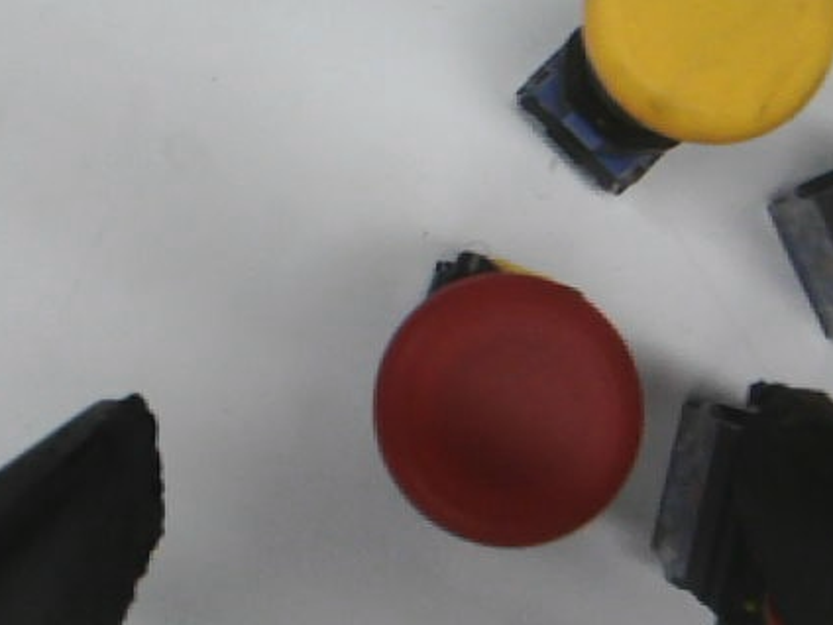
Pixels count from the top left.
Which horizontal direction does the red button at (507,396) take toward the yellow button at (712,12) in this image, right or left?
right
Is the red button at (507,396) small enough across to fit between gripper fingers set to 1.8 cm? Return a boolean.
false
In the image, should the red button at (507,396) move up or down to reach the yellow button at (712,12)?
up
